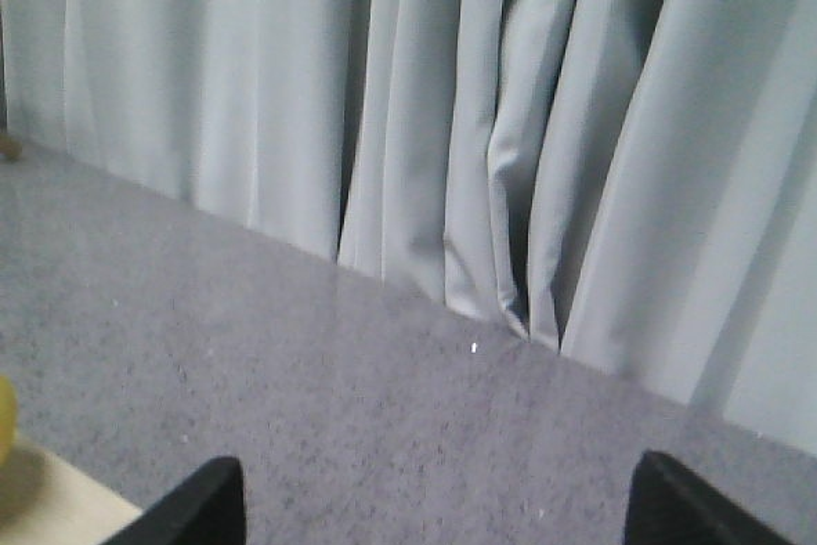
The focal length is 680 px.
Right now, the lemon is 23.2 centimeters from the gripper tips.
